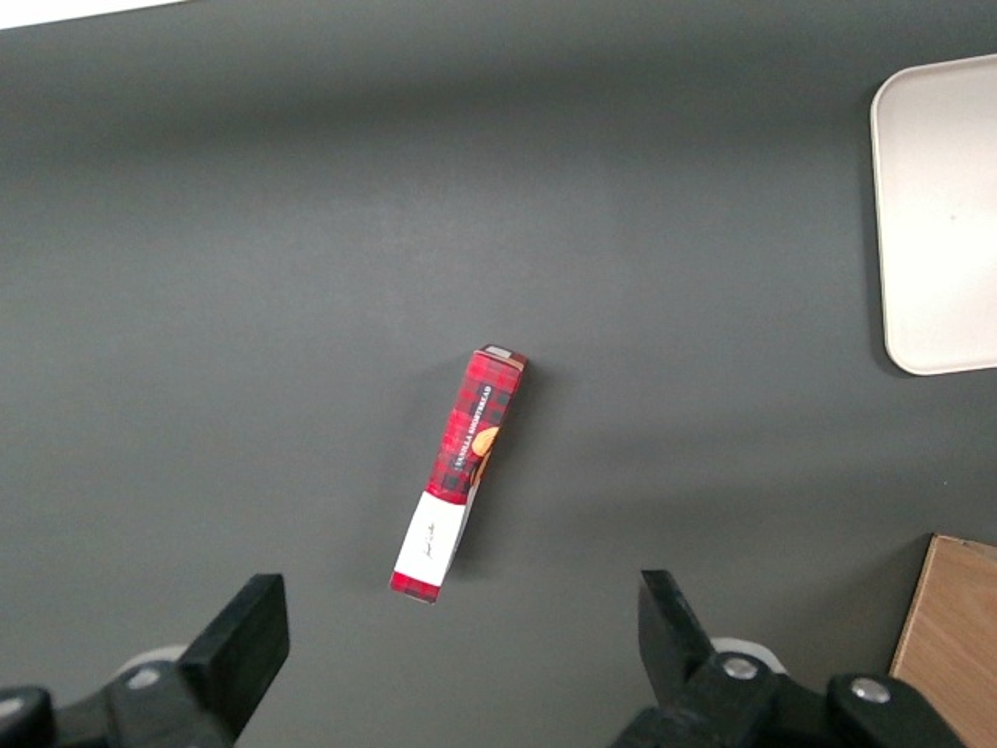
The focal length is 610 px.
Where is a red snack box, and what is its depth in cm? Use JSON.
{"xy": [493, 374], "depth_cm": 47.9}
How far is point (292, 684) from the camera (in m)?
0.621
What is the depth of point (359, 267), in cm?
55.3
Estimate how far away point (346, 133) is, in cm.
54.1
